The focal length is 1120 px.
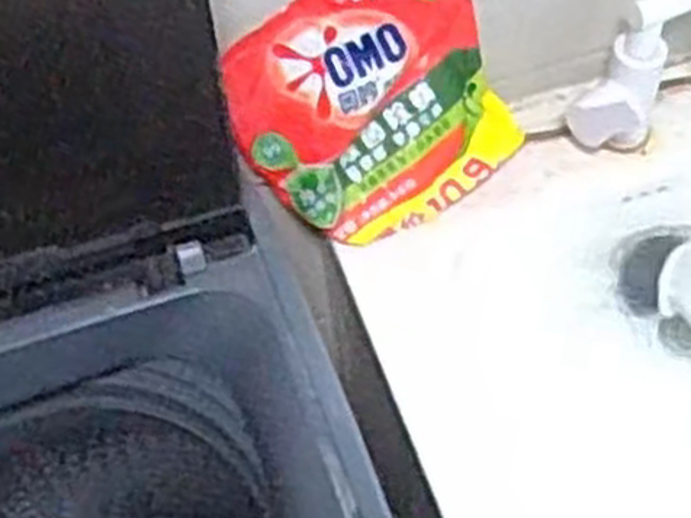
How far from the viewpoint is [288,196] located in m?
0.997

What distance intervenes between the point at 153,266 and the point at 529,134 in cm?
40.8

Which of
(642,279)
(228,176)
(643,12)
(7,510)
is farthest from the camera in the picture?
(7,510)

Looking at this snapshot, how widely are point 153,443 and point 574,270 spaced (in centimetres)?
52.6

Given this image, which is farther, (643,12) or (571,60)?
(571,60)

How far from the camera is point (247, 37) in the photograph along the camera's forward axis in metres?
0.911

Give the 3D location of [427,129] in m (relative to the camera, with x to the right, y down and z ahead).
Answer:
(0.073, -0.115, 0.998)

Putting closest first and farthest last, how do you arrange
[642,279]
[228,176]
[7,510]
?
[228,176]
[642,279]
[7,510]

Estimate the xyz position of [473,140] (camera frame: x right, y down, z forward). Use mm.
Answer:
(117, -109, 1020)

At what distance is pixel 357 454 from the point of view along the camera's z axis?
31.12 inches

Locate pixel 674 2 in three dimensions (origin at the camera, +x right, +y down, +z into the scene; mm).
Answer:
(283, -221, 953)

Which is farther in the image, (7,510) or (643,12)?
(7,510)

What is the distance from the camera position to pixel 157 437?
1.287 meters

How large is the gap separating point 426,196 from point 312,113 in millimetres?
132

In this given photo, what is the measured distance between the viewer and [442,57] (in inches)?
38.44

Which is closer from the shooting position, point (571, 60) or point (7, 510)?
point (571, 60)

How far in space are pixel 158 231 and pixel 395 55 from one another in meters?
0.249

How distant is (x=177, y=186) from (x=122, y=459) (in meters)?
0.521

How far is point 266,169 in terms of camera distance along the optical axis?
38.67 inches

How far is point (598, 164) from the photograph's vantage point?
42.41 inches

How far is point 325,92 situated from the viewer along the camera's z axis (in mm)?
953

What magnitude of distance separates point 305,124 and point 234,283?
0.544 feet

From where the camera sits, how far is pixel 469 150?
1.018 meters
